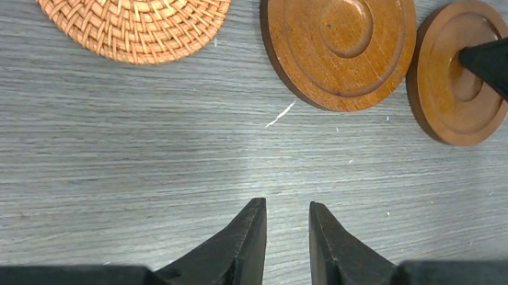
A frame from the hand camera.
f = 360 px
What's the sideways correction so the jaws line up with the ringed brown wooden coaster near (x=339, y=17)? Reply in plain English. 3.2 centimetres right to line up with the ringed brown wooden coaster near (x=339, y=17).
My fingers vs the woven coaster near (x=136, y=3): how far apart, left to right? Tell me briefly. Approximately 7.3 centimetres left.
